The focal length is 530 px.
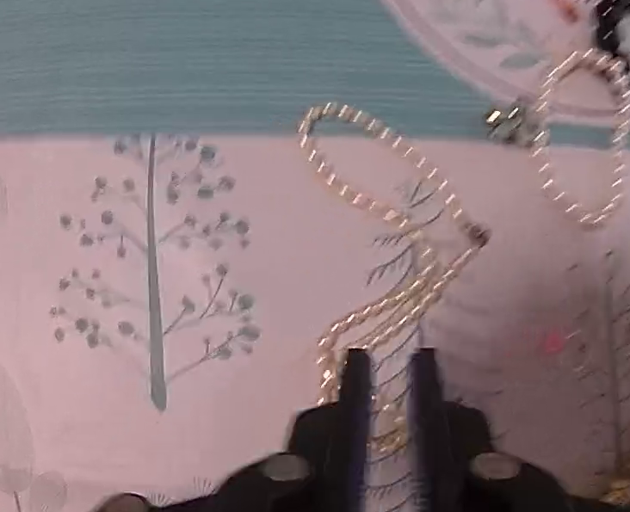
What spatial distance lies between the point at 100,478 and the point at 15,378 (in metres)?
0.052

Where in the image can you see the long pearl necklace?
(419, 299)

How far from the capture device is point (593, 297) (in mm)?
205

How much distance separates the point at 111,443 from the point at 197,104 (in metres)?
0.141

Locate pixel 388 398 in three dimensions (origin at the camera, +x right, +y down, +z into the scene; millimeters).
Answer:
(27, 54, 194)

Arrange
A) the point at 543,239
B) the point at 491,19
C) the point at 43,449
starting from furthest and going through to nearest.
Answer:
1. the point at 491,19
2. the point at 543,239
3. the point at 43,449

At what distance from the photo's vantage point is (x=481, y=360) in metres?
0.198

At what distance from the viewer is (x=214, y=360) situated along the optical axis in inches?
7.64

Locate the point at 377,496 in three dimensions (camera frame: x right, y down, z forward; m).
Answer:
(0.021, 0.092, 0.187)

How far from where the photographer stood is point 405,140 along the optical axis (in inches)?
8.44

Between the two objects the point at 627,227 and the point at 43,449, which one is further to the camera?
the point at 627,227

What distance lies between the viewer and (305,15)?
22.4cm

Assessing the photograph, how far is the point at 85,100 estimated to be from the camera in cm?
21.1

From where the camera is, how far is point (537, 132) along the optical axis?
0.216 m

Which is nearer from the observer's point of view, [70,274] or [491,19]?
[70,274]

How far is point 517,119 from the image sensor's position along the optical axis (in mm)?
218

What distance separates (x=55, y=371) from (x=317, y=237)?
119 millimetres

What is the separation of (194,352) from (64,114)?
11.7cm
